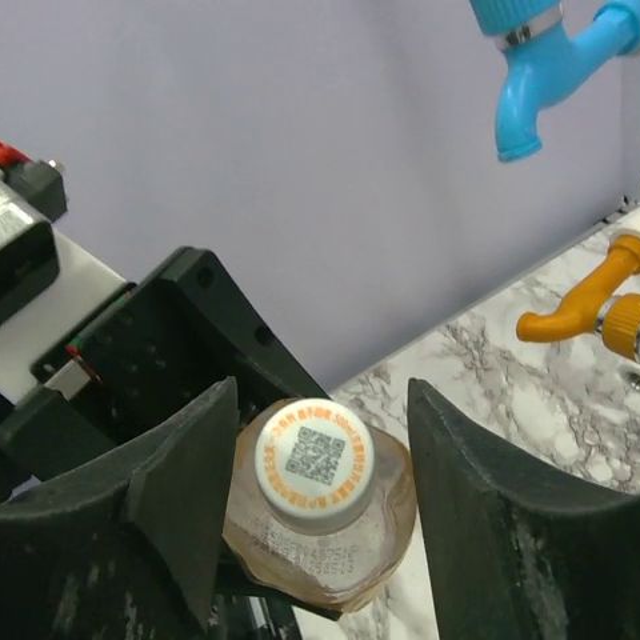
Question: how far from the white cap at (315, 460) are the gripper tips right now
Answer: 30 millimeters away.

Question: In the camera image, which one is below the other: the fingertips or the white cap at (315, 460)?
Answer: The white cap at (315, 460) appears below the fingertips in the camera image.

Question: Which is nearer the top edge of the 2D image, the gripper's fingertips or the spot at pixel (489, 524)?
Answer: The gripper's fingertips are nearer the top of the 2D image than the spot at pixel (489, 524).

